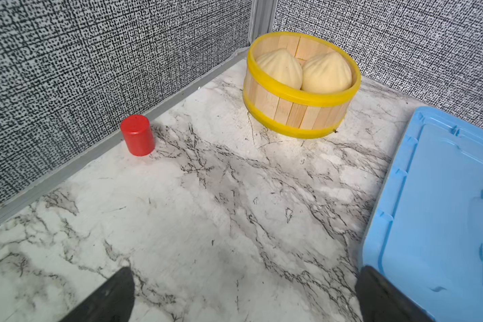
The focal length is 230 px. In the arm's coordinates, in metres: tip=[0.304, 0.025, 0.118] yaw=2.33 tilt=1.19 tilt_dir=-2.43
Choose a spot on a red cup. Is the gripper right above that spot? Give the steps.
Red cup: pixel (134, 127)
Going straight down, the gripper lands at: (222, 320)
Error right in the image ≈ -0.106 m
Error up in the image ≈ 0.156 m
Image right, in the arm's axes = (cos(yaw), sin(yaw)) = (cos(2.33), sin(2.33)) = (-0.688, 0.725)
Image up, in the arm's axes = (-sin(yaw), cos(yaw)) = (-0.725, -0.688)
Move = error right × image right + error up × image up = -0.106 × (-0.688, 0.725) + 0.156 × (-0.725, -0.688) = (-0.040, -0.184) m
New position = tip + move = (0.304, 0.025) + (-0.040, -0.184) = (0.264, -0.159) m
Length of the move = √((-0.040)² + (-0.184)²) = 0.188 m
Lined up (within 0.02 m)? 0.188 ≥ 0.02, so no
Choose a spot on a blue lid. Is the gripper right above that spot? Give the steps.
Blue lid: pixel (461, 238)
Going straight down, the gripper lands at: (222, 320)
Error right in the image ≈ 0.254 m
Error up in the image ≈ 0.070 m
Image right, in the arm's axes = (cos(yaw), sin(yaw)) = (cos(2.33), sin(2.33)) = (-0.688, 0.725)
Image up, in the arm's axes = (-sin(yaw), cos(yaw)) = (-0.725, -0.688)
Move = error right × image right + error up × image up = 0.254 × (-0.688, 0.725) + 0.070 × (-0.725, -0.688) = (-0.226, 0.136) m
New position = tip + move = (0.304, 0.025) + (-0.226, 0.136) = (0.078, 0.161) m
Length of the move = √((-0.226)² + 0.136²) = 0.264 m
Lined up (within 0.02 m)? 0.264 ≥ 0.02, so no
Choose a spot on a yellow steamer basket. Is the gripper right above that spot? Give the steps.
Yellow steamer basket: pixel (296, 113)
Going straight down, the gripper lands at: (222, 320)
Error right in the image ≈ 0.081 m
Error up in the image ≈ 0.200 m
Image right, in the arm's axes = (cos(yaw), sin(yaw)) = (cos(2.33), sin(2.33)) = (-0.688, 0.725)
Image up, in the arm's axes = (-sin(yaw), cos(yaw)) = (-0.725, -0.688)
Move = error right × image right + error up × image up = 0.081 × (-0.688, 0.725) + 0.200 × (-0.725, -0.688) = (-0.201, -0.079) m
New position = tip + move = (0.304, 0.025) + (-0.201, -0.079) = (0.103, -0.054) m
Length of the move = √((-0.201)² + (-0.079)²) = 0.216 m
Lined up (within 0.02 m)? 0.216 ≥ 0.02, so no
